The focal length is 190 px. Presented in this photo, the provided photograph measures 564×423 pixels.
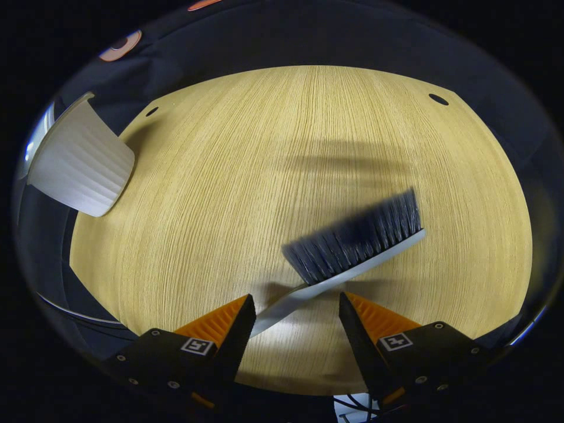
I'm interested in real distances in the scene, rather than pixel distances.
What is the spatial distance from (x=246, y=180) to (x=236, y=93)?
0.261 meters

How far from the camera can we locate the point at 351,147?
0.198m

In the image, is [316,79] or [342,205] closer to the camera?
[342,205]

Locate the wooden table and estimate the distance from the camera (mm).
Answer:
(265, 153), 215 mm

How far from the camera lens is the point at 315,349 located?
125 mm

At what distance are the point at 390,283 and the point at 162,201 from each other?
0.286 meters

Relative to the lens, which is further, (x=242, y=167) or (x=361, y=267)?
(x=242, y=167)

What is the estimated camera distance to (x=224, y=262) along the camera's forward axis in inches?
6.76

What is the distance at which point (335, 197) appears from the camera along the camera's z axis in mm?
176

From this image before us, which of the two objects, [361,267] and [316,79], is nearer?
[361,267]

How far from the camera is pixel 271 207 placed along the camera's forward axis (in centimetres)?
18.5

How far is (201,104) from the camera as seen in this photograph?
313mm

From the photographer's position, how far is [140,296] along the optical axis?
17.5 cm

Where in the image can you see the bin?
(81,167)

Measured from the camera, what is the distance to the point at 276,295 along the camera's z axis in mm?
153

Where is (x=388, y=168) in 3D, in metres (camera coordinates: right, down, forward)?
(0.116, -0.055, 0.178)

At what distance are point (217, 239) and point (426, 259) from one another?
0.210 meters

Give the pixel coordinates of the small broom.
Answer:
(360, 241)

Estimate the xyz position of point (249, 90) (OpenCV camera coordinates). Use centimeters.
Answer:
(-6.8, -27.2, 29.7)

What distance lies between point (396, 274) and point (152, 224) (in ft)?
0.946
